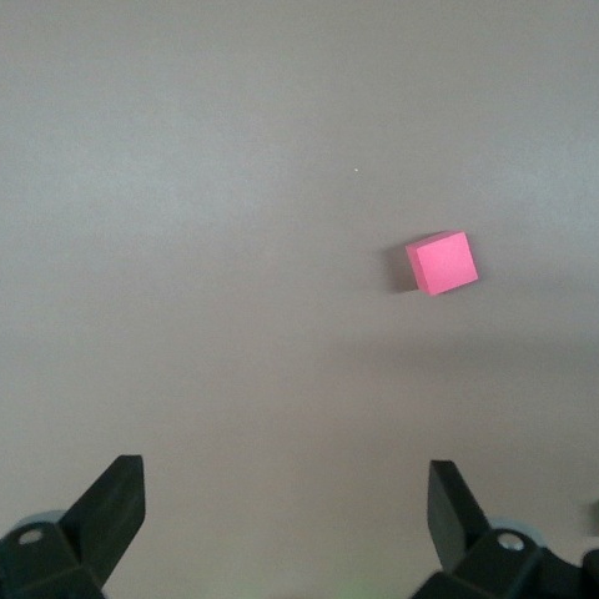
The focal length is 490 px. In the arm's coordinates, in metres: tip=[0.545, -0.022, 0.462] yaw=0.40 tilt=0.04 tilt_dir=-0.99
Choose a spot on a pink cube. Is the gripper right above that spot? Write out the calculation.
Pink cube: at (442, 261)
Spot straight below the gripper: (306, 307)
Error right in the image ≈ 0.159 m
Error up in the image ≈ 0.059 m
Image right, in the arm's axes = (cos(yaw), sin(yaw)) = (cos(0.40), sin(0.40)) = (0.921, 0.389)
Image up, in the arm's axes = (-sin(yaw), cos(yaw)) = (-0.389, 0.921)
Move = error right * image right + error up * image up = 0.159 * (0.921, 0.389) + 0.059 * (-0.389, 0.921) = (0.123, 0.116) m
Target = tip + move = (0.545, -0.022) + (0.123, 0.116) = (0.668, 0.094) m
Length of the move = sqrt(0.123^2 + 0.116^2) = 0.169 m
Lined up (within 0.02 m)? 0.169 >= 0.02, so no
